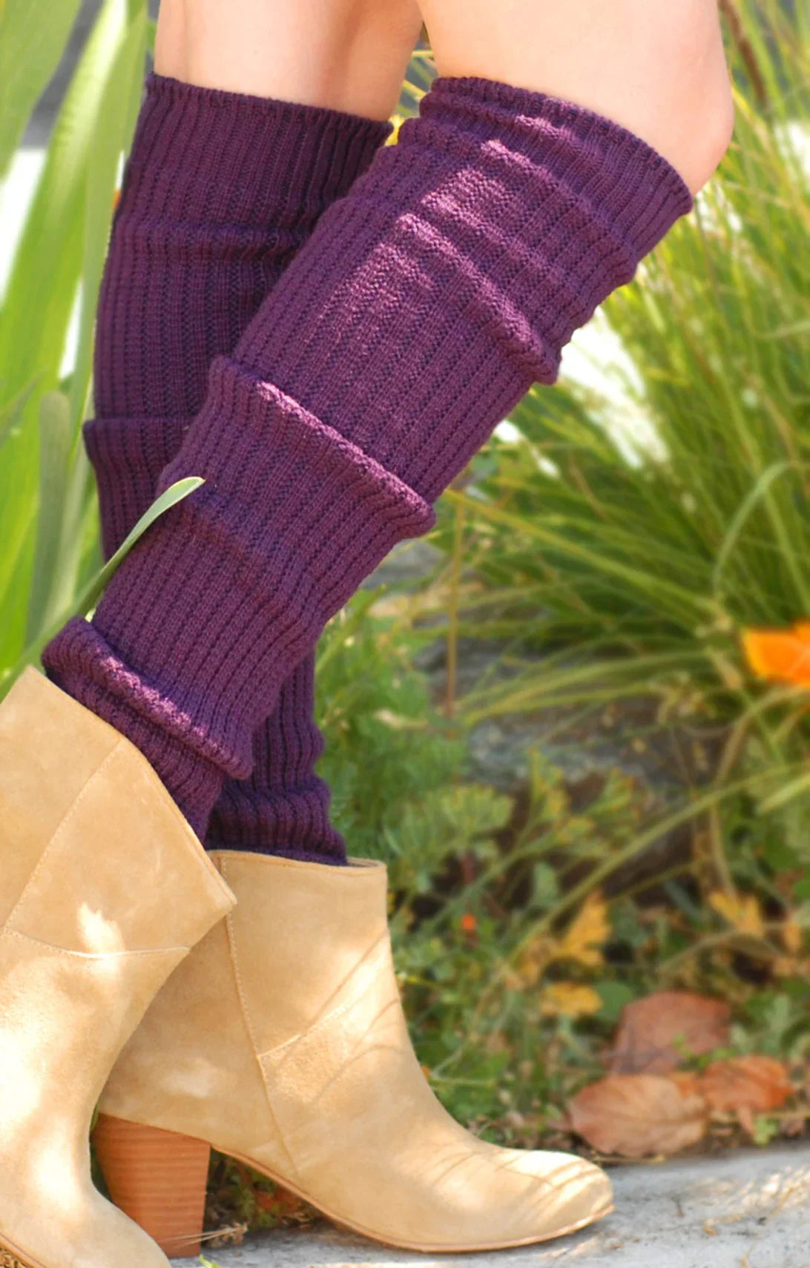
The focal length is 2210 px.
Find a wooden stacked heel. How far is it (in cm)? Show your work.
Location: (155, 1180)
Endpoints: (107, 1114), (198, 1252)
Size in pixels = √((198 - 107)² + (1252 - 1114)²) = 165 px
True size ≈ 7.8 cm
Distance = focal length · true size / size in pixels = 2210 · 7.8 / 165 = 104.5 cm
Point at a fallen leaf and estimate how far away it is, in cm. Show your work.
Location: (638, 1114)
Endpoints: (568, 1111), (708, 1119)
Size in pixels = √((708 - 568)² + (1119 - 1111)²) = 140 px
True size ≈ 8.2 cm
Distance = focal length · true size / size in pixels = 2210 · 8.2 / 140 = 129.4 cm
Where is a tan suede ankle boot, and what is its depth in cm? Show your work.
Location: (314, 1080)
Endpoints: (170, 982), (550, 1237)
Size in pixels = √((550 - 170)² + (1237 - 982)²) = 458 px
True size ≈ 22.0 cm
Distance = focal length · true size / size in pixels = 2210 · 22.0 / 458 = 106.2 cm
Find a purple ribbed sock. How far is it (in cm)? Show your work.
Location: (168, 348)
Endpoints: (199, 87), (243, 848)
Size in pixels = √((243 - 199)² + (848 - 87)²) = 762 px
True size ≈ 37.0 cm
Distance = focal length · true size / size in pixels = 2210 · 37.0 / 762 = 107.3 cm
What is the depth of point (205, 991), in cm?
105.9
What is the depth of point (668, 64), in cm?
96.5
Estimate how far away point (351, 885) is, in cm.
107.9
